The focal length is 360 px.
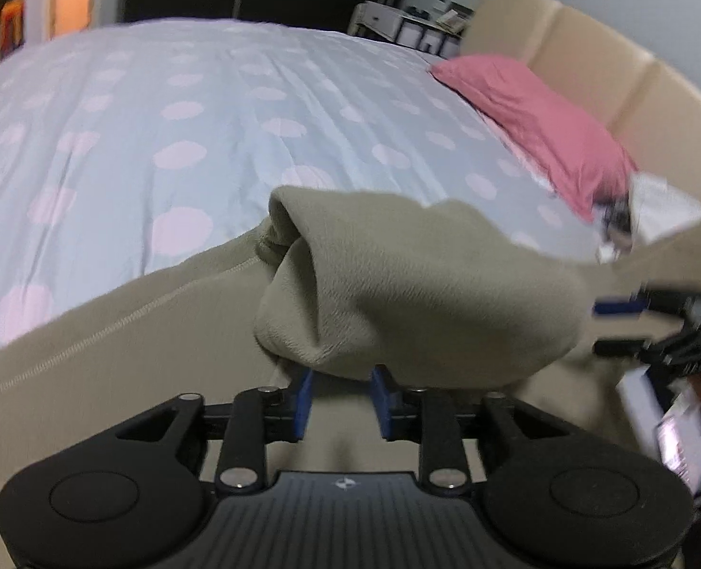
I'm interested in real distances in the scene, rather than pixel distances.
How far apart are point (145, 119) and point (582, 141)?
103.5 centimetres

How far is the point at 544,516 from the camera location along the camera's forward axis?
43mm

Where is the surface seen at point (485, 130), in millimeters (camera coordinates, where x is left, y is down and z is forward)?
(-380, -433, 875)

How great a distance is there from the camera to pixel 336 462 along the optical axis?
0.221m

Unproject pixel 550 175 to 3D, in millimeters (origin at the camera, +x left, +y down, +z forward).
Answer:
(-515, -281, 772)

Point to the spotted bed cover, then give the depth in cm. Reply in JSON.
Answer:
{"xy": [199, 128], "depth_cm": 47.8}

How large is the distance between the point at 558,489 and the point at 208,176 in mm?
459

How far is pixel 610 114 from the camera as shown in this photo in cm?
88.6

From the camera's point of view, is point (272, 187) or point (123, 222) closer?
point (123, 222)

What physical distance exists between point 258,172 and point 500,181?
1.622ft

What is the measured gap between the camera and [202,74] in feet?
2.010

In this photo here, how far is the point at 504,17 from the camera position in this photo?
116.0 centimetres

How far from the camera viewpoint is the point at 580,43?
89.0 cm

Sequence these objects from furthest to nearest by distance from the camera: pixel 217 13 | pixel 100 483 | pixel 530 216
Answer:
pixel 217 13, pixel 530 216, pixel 100 483

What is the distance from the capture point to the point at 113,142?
15.93 inches

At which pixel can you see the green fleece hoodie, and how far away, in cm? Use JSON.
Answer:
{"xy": [414, 295], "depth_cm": 18.4}

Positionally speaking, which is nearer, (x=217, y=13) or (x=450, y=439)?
(x=450, y=439)

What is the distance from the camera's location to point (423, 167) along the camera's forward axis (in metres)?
0.593

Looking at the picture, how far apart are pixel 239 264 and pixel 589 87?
1.361m
